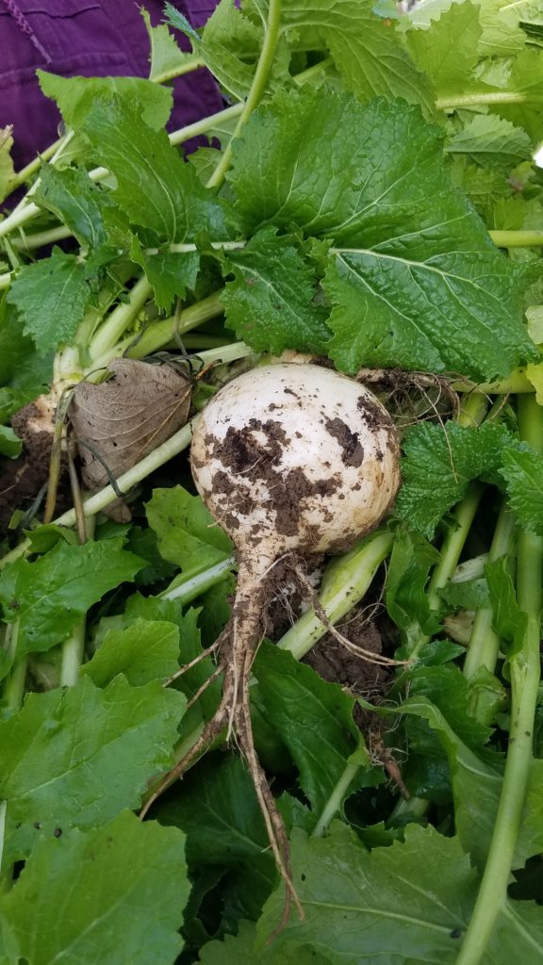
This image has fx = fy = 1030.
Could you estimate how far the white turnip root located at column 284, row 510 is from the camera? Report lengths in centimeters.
Its depth is about 35.6 centimeters.
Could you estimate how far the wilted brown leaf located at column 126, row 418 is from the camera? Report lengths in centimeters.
Its depth is about 38.1 centimeters.
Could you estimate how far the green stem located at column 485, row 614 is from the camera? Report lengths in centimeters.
Its depth is about 37.9 centimeters.
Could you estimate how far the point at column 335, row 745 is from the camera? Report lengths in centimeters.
Its depth is about 35.7 centimeters.
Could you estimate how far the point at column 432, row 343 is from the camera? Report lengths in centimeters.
Its depth is about 36.7 centimeters.
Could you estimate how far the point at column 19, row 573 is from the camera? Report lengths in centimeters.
Its depth is about 36.5 centimeters.
